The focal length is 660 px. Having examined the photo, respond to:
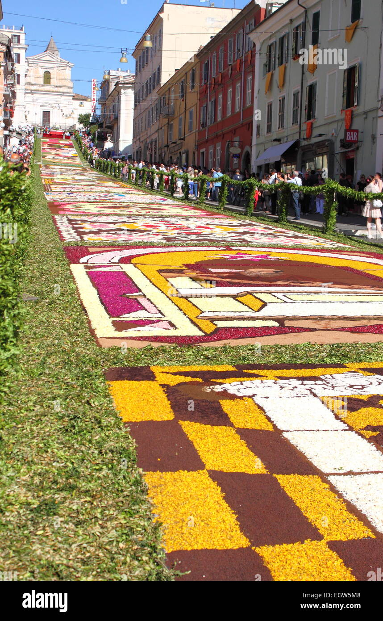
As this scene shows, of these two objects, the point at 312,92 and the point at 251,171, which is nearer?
the point at 312,92

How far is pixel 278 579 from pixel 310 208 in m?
23.0

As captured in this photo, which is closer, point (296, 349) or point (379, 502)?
point (379, 502)

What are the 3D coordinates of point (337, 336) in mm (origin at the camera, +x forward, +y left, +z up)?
(6047, -1342, -236)

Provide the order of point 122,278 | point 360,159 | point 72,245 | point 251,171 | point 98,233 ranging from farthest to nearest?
1. point 251,171
2. point 360,159
3. point 98,233
4. point 72,245
5. point 122,278

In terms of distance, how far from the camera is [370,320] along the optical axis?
22.2 ft

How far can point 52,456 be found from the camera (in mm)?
3158

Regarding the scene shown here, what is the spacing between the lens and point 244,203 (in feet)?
82.5

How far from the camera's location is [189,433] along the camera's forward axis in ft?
11.8

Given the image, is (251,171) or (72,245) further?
(251,171)

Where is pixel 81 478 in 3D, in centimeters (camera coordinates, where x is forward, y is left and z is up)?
(296, 49, -76)

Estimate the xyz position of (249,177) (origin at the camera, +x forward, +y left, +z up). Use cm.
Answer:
(2756, -244, 557)

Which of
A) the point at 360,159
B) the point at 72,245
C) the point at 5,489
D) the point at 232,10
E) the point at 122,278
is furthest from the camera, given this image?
the point at 232,10

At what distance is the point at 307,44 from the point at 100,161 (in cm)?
2357

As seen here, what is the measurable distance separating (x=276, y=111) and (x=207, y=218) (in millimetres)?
15564

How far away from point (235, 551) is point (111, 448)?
0.97m

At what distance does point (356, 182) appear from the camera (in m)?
23.5

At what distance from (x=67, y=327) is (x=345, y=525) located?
364 cm

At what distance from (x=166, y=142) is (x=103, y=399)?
5859cm

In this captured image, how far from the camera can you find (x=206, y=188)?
28.2 meters

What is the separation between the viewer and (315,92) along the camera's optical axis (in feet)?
92.1

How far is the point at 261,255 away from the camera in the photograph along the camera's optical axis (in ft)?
37.9

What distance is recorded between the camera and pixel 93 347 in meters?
5.27
